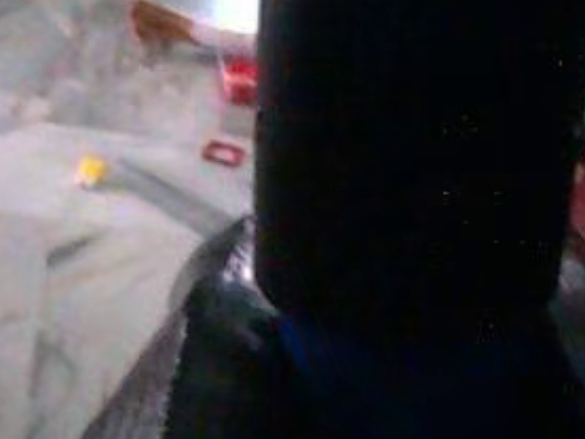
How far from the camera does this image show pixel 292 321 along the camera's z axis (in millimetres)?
69

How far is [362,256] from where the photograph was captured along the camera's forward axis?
62mm

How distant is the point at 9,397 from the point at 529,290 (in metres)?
1.11

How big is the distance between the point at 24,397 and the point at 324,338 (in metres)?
1.10

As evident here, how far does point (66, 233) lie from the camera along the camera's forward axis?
1.38m

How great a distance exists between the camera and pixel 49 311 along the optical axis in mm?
1229

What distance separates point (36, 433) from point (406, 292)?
1.08 metres

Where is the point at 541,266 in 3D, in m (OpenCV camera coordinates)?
(0.019, 0.004, 0.064)

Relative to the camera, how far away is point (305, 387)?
0.07 metres

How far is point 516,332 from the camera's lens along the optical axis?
0.07 meters

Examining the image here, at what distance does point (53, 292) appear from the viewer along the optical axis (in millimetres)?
1263

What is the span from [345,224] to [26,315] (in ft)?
4.00

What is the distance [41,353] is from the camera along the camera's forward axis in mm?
1163

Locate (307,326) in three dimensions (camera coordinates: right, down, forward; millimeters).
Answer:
(1, 8, 69)
